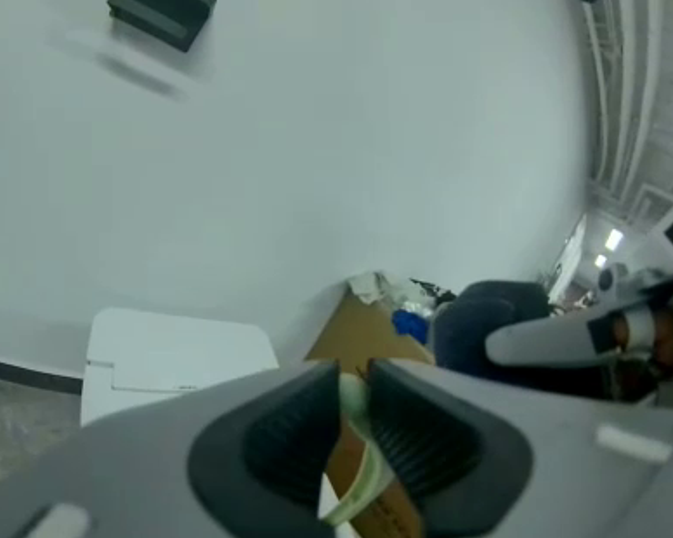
<question>Depth ordering question: pixel column 373, row 278 in front of pixel column 162, row 188 relative to the camera? Answer yes or no.</question>
<answer>no</answer>
<question>What's the distance to pixel column 328, row 337 from the camera position?</question>
<answer>40.0 in</answer>
<question>How far off is pixel column 124, row 146 from whoever took this picture?</question>
<answer>16.1 in</answer>
<question>Could you estimate how far pixel column 479, row 229 is from the camera?</question>
<answer>49.0 in</answer>
<question>How far is pixel column 182, row 172 from where the picture was taken?</question>
<answer>19.6 in</answer>
<question>Compute the depth of pixel column 519, row 226 in camera coordinates.</question>
<answer>60.1 in</answer>
